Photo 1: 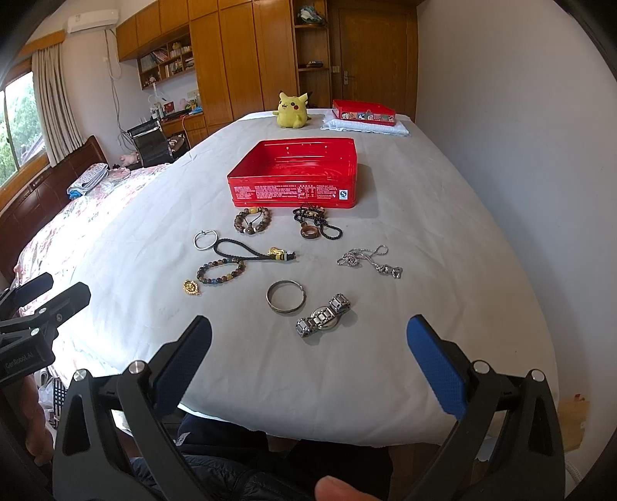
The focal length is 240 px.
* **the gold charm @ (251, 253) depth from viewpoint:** 0.358 m
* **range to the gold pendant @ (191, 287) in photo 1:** 0.310 m
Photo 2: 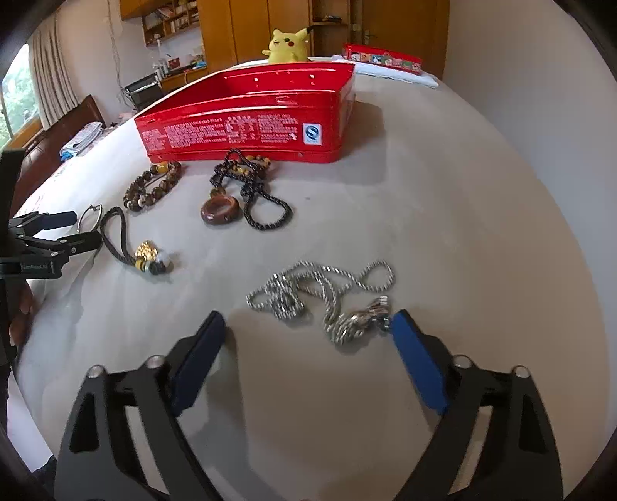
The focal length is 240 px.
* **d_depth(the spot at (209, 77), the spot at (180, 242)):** 0.147 m
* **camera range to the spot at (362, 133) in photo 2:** 0.242 m
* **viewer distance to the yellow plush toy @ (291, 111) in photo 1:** 0.816 m
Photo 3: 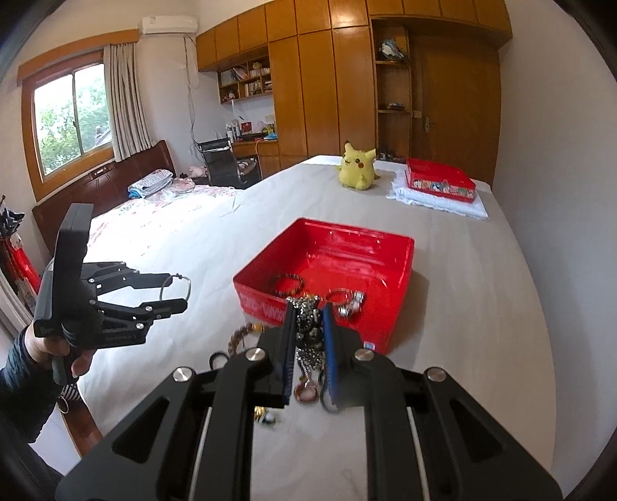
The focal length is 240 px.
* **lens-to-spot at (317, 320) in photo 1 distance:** 0.263 m
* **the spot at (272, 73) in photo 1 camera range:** 1.802 m
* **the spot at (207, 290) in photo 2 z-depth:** 0.127 m
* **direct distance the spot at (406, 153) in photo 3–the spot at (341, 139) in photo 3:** 0.692 m
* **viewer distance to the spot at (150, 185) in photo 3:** 1.863 m
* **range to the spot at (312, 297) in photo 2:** 0.124 m
